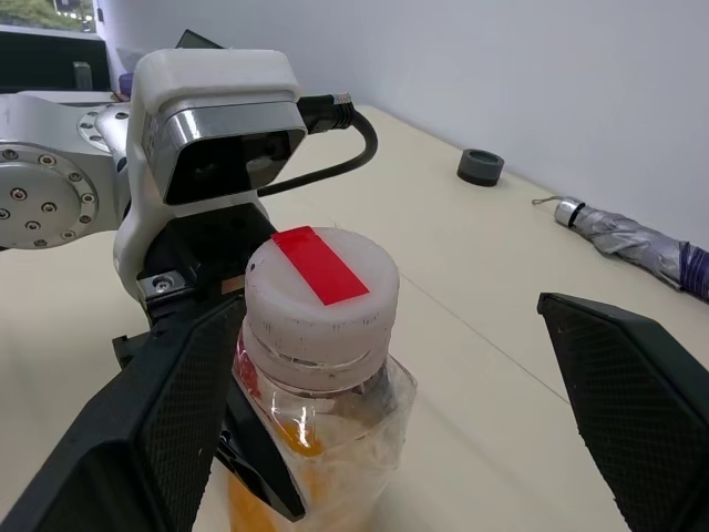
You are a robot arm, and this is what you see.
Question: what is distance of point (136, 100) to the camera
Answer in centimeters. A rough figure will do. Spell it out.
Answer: Twelve centimetres

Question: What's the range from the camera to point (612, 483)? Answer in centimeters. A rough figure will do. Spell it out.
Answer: Eight centimetres

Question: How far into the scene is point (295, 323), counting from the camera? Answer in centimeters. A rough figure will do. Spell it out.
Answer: Ten centimetres

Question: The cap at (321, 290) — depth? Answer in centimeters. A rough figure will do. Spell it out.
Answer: Eleven centimetres

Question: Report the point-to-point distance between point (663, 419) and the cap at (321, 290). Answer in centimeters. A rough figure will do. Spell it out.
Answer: Seven centimetres

